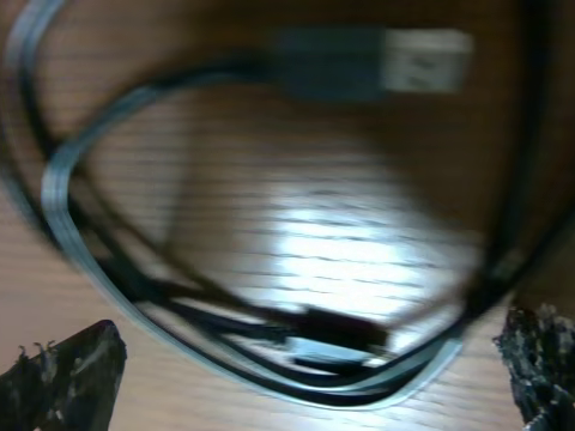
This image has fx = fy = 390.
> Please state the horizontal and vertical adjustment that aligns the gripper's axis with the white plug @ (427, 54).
24 millimeters right, 68 millimeters up.
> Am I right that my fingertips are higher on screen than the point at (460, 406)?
Yes.
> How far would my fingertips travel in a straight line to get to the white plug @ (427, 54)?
73 millimeters.
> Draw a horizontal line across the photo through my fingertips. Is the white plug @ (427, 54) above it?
Yes.
